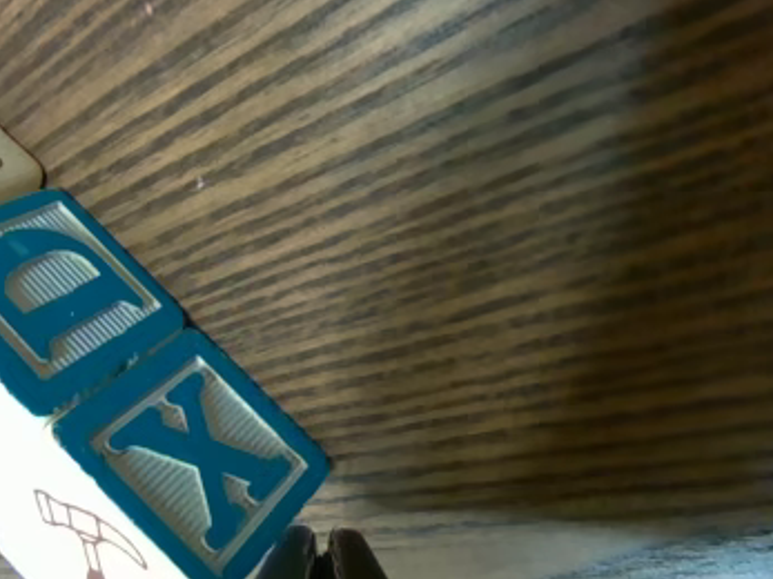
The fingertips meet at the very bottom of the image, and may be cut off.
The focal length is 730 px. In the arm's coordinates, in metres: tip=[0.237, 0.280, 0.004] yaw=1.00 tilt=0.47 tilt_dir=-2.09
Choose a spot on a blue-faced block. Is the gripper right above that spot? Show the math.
Blue-faced block: at (199, 455)
Spot straight below the gripper: (363, 501)
Gap right in the image: about -0.016 m
Gap up in the image: about 0.014 m
Image right, in the arm's axes = (cos(yaw), sin(yaw)) = (cos(1.00), sin(1.00)) = (0.540, 0.841)
Image up, in the arm's axes = (-sin(yaw), cos(yaw)) = (-0.841, 0.540)
Move = gap right * image right + gap up * image up = -0.016 * (0.540, 0.841) + 0.014 * (-0.841, 0.540) = (-0.020, -0.006) m
Goal = tip + move = (0.237, 0.280) + (-0.020, -0.006) = (0.217, 0.274) m
Length of the move = sqrt((-0.020)^2 + (-0.006)^2) = 0.021 m
Lined up (within 0.02 m)? 0.021 >= 0.02, so no
